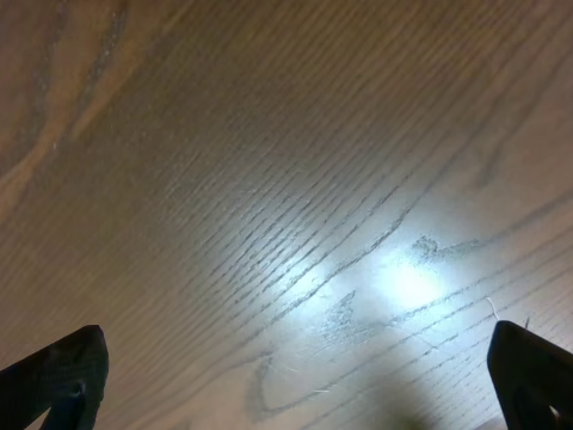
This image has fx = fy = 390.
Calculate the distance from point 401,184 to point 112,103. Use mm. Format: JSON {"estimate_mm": 165}
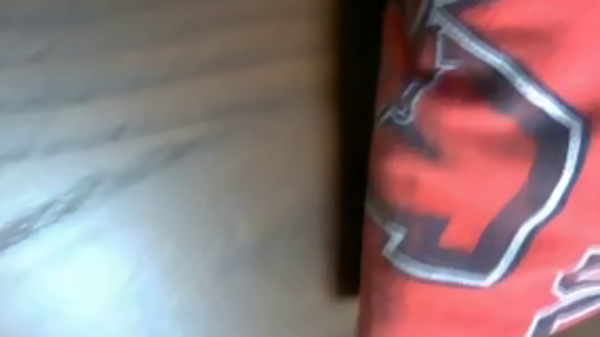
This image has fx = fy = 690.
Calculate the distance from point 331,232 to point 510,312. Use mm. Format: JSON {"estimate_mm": 51}
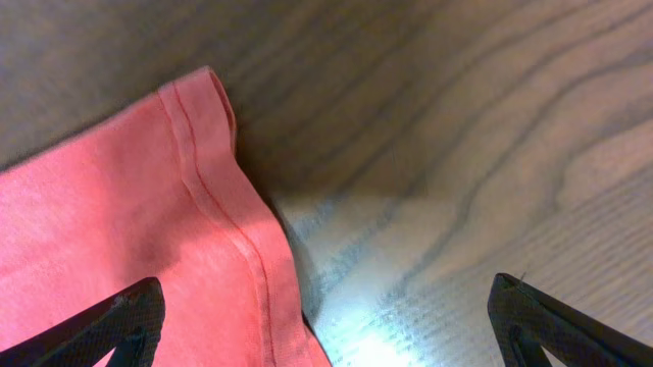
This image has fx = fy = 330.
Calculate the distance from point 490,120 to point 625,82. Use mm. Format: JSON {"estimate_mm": 56}
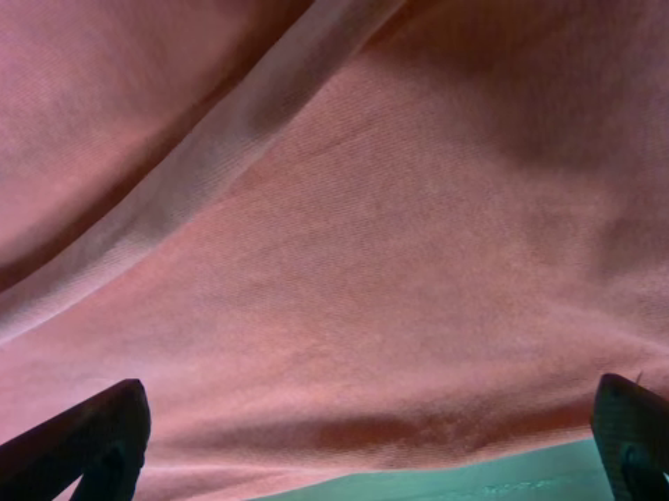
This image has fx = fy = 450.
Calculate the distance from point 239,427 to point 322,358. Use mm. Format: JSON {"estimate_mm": 59}
